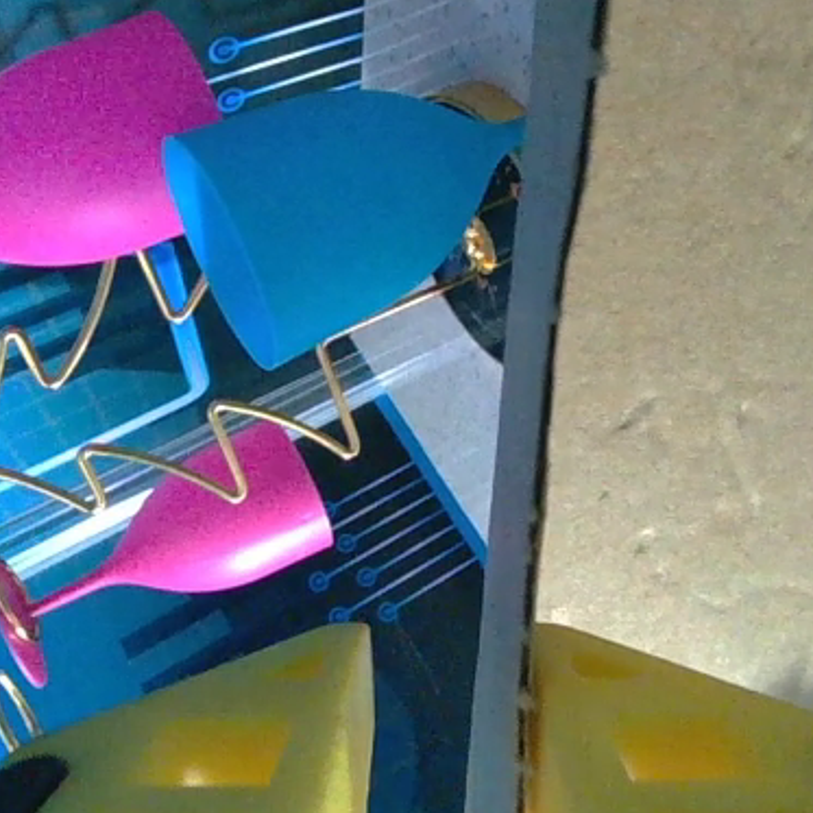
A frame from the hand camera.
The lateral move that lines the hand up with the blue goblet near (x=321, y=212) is 0.035 meters left.
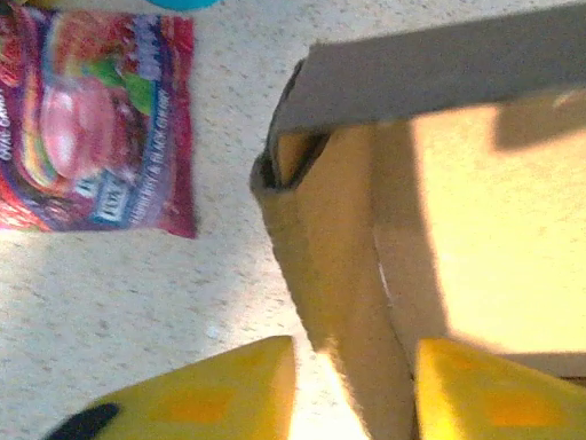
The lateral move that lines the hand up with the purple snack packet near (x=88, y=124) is 0.135 meters left.
